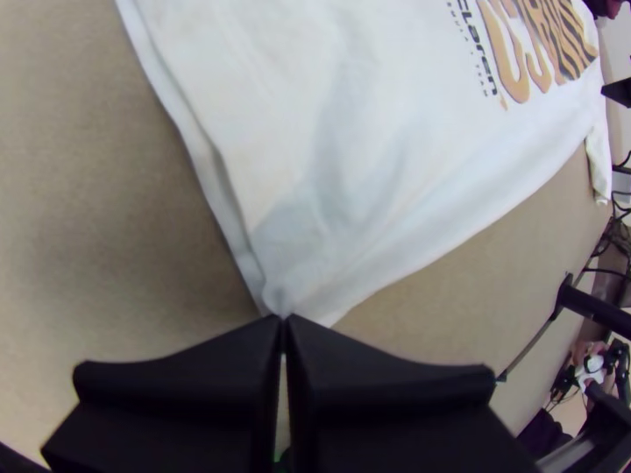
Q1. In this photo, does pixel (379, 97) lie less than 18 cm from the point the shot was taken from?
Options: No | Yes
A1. Yes

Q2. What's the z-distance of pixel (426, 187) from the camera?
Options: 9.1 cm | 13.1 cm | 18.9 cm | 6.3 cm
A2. 13.1 cm

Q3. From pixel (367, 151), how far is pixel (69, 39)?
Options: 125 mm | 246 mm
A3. 125 mm

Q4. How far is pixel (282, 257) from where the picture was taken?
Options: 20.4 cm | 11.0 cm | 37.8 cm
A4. 11.0 cm

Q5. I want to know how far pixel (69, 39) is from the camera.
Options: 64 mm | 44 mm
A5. 64 mm

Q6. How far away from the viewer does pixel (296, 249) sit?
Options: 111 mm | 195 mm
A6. 111 mm

